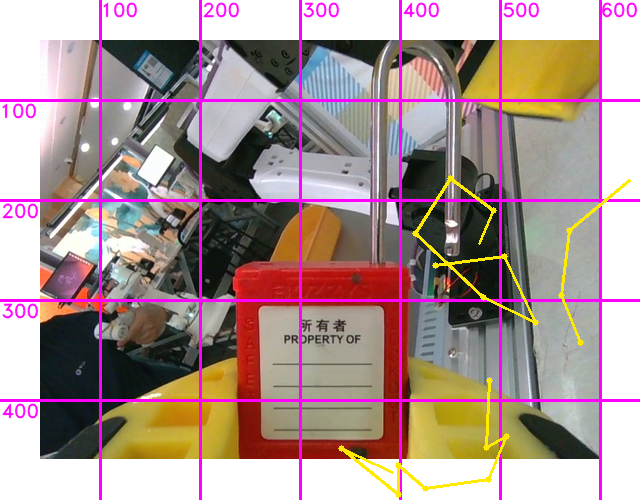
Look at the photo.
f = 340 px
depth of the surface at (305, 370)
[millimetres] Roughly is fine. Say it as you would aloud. Seventy-four millimetres
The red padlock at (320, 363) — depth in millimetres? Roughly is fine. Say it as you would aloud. Seventy-four millimetres
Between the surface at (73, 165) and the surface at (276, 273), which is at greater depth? The surface at (73, 165)
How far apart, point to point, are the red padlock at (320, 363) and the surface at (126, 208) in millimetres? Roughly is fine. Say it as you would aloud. Four thousand one hundred eleven millimetres
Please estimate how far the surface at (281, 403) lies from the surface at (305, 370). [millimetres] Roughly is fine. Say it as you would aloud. Nine millimetres
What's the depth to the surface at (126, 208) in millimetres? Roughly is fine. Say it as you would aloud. Three thousand six hundred thirty millimetres
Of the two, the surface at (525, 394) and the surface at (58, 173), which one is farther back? The surface at (58, 173)
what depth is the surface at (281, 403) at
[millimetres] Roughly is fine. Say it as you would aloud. Seventy-four millimetres
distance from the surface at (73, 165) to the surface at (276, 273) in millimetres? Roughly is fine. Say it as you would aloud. Five thousand one hundred seventy-eight millimetres
